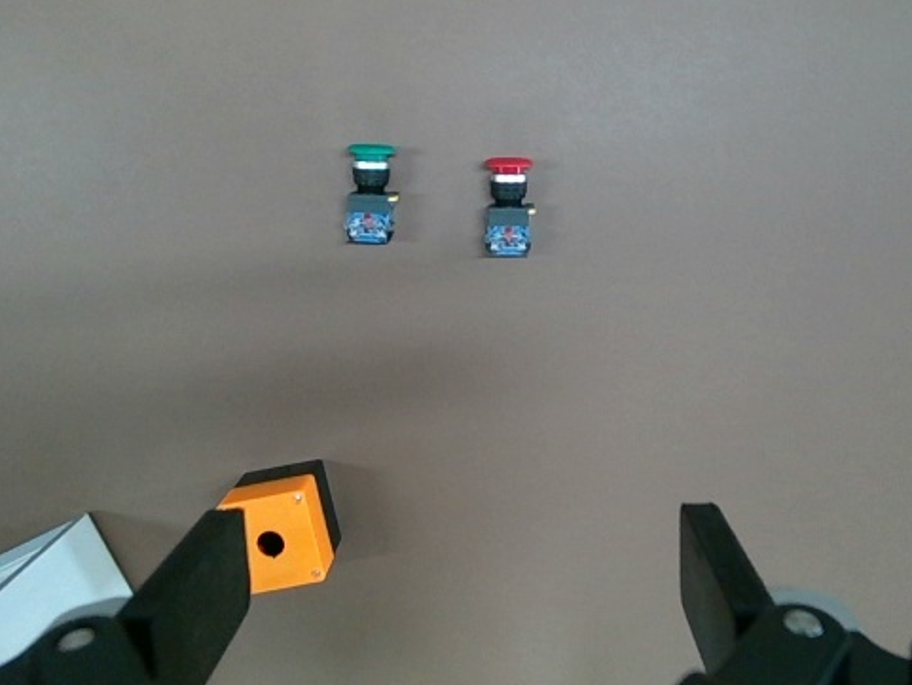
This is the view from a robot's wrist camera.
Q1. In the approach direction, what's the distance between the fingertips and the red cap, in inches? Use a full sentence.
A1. The remaining forward travel before the fingers are even with the red cap is 17.1 inches.

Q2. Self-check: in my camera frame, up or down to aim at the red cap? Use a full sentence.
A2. In the wrist camera image, pointing straight at the red cap requires the gripper to move up.

